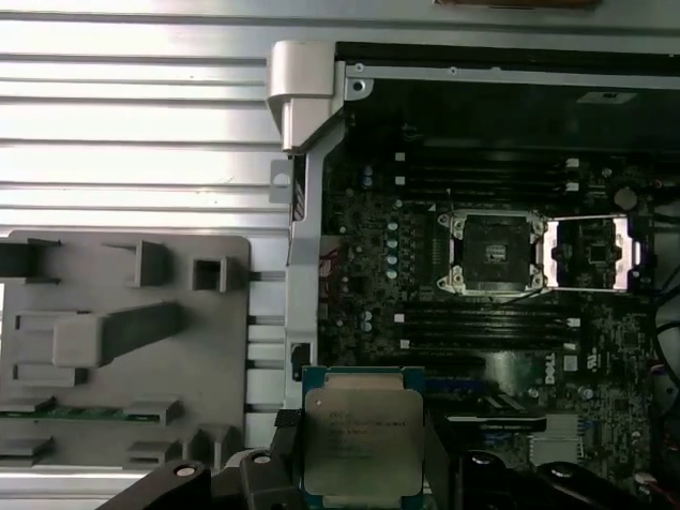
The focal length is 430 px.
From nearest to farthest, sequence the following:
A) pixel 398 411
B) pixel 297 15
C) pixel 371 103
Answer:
pixel 398 411 → pixel 371 103 → pixel 297 15

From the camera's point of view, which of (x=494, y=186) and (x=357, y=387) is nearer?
(x=357, y=387)

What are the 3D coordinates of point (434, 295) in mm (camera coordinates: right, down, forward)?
(81, 35, 369)

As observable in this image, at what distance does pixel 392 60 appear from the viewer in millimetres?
224

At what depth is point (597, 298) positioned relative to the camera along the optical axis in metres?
0.37

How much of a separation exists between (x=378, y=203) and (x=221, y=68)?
196 mm

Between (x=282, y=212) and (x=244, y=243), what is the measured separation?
44mm

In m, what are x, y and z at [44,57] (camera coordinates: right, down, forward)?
(-0.277, -0.185, 0.394)

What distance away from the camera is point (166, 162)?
1.284ft

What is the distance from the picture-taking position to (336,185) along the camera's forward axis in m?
0.37

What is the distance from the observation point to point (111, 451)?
14.59 inches

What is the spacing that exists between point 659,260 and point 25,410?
0.57 meters

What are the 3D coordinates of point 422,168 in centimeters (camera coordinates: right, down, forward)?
(7.2, -7.5, 37.1)

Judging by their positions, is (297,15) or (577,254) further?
(297,15)

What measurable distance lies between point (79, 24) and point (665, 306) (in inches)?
23.75

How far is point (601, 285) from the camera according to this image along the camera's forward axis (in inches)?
14.63

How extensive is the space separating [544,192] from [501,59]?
18.1 centimetres

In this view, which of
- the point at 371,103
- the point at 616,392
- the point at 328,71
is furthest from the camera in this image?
the point at 616,392

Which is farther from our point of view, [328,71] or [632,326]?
[632,326]

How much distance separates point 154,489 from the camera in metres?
0.09

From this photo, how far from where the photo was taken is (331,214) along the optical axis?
1.214 ft

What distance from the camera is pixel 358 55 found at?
0.734ft

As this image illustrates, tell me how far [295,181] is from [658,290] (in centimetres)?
34.5
